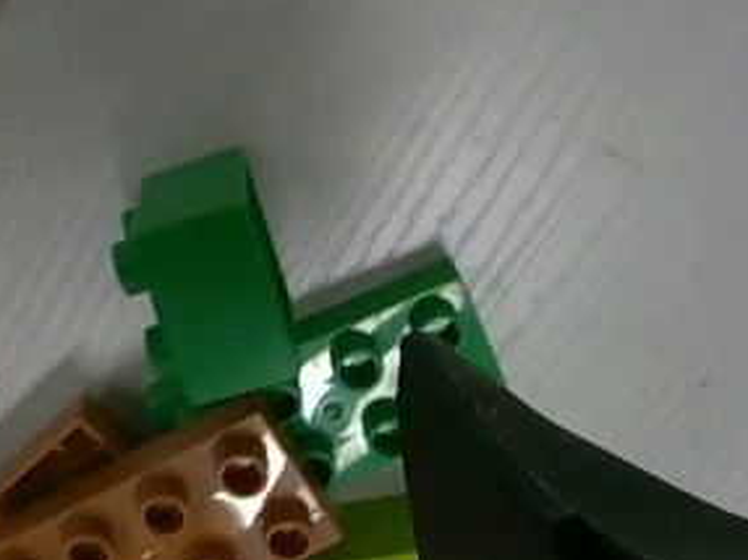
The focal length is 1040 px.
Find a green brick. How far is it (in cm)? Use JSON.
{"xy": [200, 252], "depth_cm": 16.1}
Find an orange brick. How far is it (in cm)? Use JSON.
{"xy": [210, 508], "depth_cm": 18.6}
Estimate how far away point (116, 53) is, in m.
0.179
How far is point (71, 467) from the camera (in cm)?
19.9
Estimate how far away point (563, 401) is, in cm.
20.4
